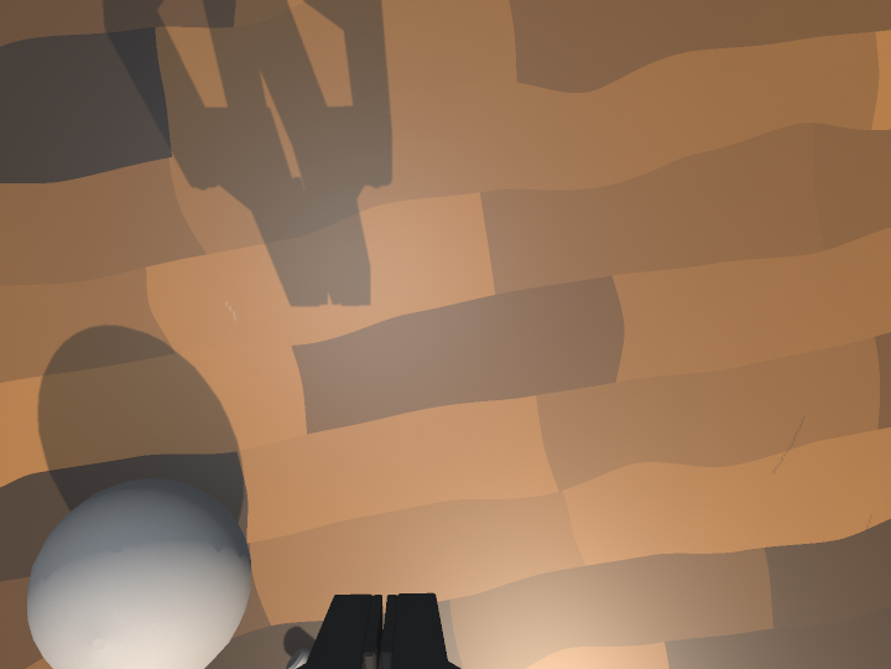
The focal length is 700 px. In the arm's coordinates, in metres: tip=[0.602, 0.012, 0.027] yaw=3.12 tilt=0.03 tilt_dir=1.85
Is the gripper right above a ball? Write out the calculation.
Ball: pixel (140, 580)
Going straight down, the gripper lands at: (395, 498)
Error right in the picture ≈ -0.060 m
Error up in the picture ≈ 0.002 m
Picture right, in the arm's axes = (cos(yaw), sin(yaw)) = (cos(3.12), sin(3.12)) = (-1.000, 0.022)
Picture up, in the arm's axes = (-sin(yaw), cos(yaw)) = (-0.022, -1.000)
Move = error right × picture right + error up × picture up = -0.060 × (-1.000, 0.022) + 0.002 × (-0.022, -1.000) = (0.060, -0.003) m
Target = tip + move = (0.602, 0.012) + (0.060, -0.003) = (0.662, 0.009) m
Distance to move = √(0.060² + (-0.003)²) = 0.060 m
Lined up (within 0.02 m)? 0.060 ≥ 0.02, so no
